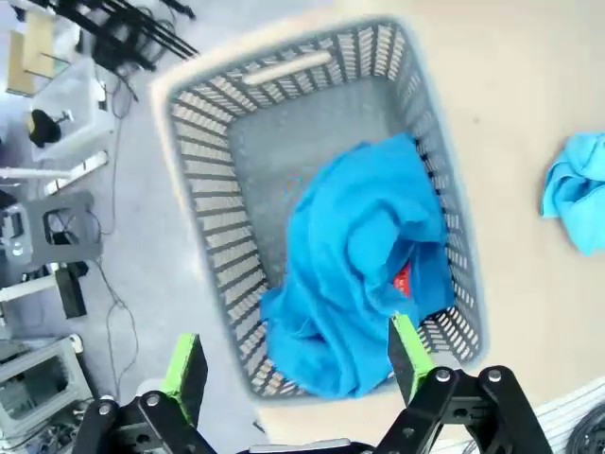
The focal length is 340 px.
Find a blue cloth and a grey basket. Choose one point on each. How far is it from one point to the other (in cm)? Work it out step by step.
Blue cloth: pixel (369, 217), depth ~ 26.1 cm
Grey basket: pixel (255, 132), depth ~ 38.4 cm
Difference in the image plane ~ 14.7 cm
Depth difference = 38.4 - 26.1 = 12.3 cm
Straight-line distance = sqrt(difference in the image plane**2 + depth difference**2) = sqrt(14.7**2 + 12.3**2) = 19.2 cm
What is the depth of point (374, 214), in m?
0.261
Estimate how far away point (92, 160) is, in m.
1.433
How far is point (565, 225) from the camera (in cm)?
31.6
